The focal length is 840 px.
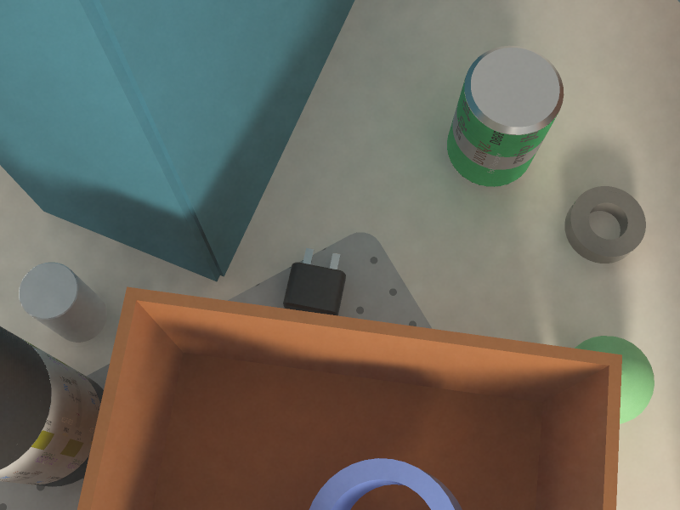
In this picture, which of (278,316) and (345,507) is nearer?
(278,316)

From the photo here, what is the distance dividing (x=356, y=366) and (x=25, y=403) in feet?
0.797

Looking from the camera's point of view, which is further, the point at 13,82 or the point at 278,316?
the point at 278,316

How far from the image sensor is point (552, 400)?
2.063ft

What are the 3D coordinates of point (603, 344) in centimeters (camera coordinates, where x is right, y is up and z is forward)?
(19.3, -6.6, 62.0)

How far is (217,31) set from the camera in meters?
0.460

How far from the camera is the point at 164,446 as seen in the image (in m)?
0.646

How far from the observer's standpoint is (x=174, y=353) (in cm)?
63.7

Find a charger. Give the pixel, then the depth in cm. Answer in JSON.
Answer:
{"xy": [314, 286], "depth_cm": 66.6}

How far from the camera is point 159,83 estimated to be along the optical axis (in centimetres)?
41.1

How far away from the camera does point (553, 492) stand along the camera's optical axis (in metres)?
0.588

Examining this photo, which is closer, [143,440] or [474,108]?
[143,440]

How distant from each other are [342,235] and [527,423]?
0.211 meters

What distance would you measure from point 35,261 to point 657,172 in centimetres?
53.0

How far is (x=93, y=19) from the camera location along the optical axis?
333 mm

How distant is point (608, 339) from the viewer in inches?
24.63

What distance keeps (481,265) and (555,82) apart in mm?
161

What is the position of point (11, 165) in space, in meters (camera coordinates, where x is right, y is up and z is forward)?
(-0.235, 0.064, 0.603)
